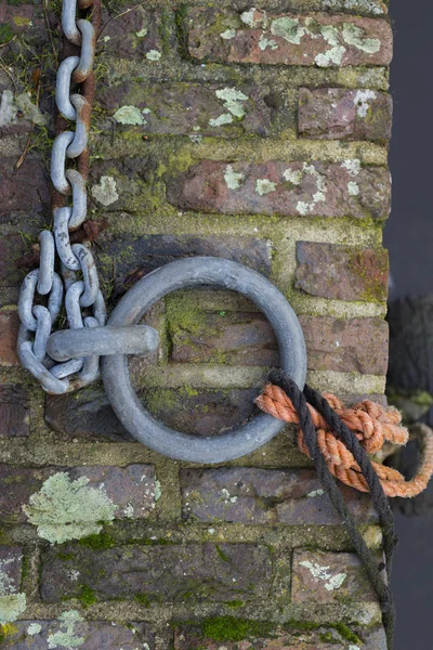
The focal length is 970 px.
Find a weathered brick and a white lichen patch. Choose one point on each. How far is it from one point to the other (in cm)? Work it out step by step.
Weathered brick: at (160, 572), depth ~ 89.3 cm
White lichen patch: at (68, 508), depth ~ 89.5 cm
Gap across the image ~ 10.3 cm
Depth gap = 89.5 - 89.3 = 0.2 cm
Distance = sqrt(gap across the image**2 + depth gap**2) = sqrt(10.3**2 + 0.2**2) = 10.3 cm
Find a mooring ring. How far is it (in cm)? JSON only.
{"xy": [183, 281], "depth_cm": 85.9}
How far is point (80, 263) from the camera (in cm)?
86.8
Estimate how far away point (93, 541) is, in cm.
89.6
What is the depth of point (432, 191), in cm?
115.7
